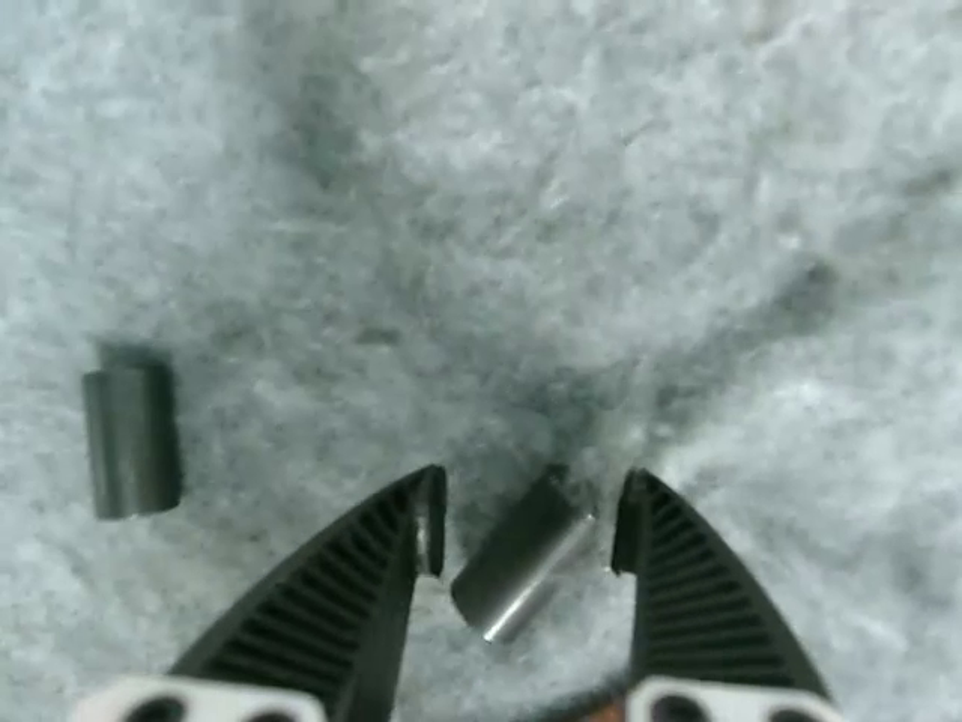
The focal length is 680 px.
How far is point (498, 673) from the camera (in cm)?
14.8
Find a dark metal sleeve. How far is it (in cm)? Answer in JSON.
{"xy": [519, 575], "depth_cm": 13.1}
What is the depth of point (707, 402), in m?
0.132
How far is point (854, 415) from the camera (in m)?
0.125
